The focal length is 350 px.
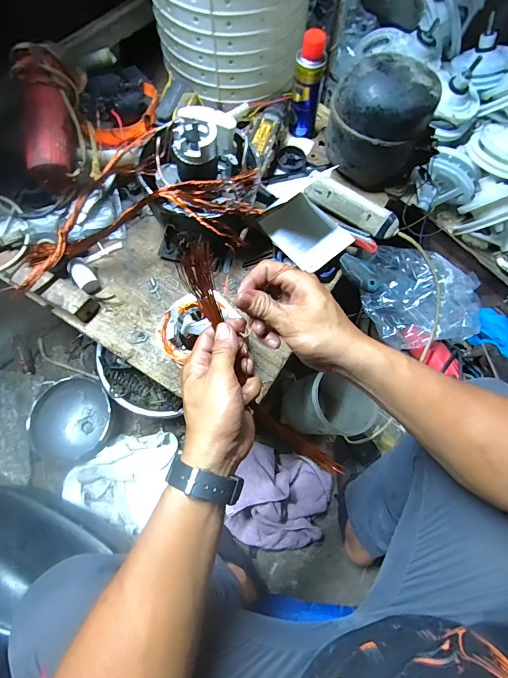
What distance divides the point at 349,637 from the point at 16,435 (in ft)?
2.428

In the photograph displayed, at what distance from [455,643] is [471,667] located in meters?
0.039

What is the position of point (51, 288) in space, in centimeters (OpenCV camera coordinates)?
(-30.8, -7.8, 54.0)

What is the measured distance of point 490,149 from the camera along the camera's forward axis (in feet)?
2.363

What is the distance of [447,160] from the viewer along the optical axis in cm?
75.3

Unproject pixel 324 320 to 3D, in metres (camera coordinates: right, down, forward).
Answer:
(0.066, -0.017, 0.330)

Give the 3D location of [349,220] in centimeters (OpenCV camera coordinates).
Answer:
(16.8, -20.9, 62.4)

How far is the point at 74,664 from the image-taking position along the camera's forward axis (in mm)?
258

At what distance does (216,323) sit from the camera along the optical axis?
0.356 metres

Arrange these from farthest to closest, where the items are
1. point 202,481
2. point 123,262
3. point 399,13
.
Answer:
point 399,13, point 123,262, point 202,481

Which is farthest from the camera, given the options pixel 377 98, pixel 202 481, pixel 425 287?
pixel 425 287

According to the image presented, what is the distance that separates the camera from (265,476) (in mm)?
709

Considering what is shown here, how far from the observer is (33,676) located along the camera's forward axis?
0.979ft

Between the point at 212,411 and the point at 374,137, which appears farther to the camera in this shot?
the point at 374,137

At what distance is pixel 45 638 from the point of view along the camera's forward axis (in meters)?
0.310

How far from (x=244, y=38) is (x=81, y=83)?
0.979ft

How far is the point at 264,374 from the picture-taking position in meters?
0.544

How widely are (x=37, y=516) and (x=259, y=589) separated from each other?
442 millimetres

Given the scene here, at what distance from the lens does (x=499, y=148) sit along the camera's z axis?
2.322 feet

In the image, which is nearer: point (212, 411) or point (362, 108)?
point (212, 411)

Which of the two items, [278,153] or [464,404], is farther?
[278,153]

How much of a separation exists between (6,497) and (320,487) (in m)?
0.578

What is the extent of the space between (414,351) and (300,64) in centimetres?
57.8
